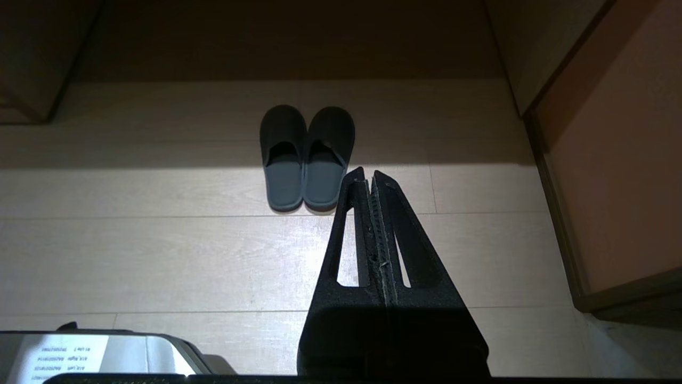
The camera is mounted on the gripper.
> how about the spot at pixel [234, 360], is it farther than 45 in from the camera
no
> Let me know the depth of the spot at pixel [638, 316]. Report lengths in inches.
25.2 in
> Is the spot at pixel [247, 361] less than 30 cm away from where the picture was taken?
no
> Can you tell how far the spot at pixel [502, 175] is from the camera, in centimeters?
78.4 cm
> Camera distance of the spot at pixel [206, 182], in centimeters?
77.4 cm
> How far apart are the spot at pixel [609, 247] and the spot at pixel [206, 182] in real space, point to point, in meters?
0.805 m
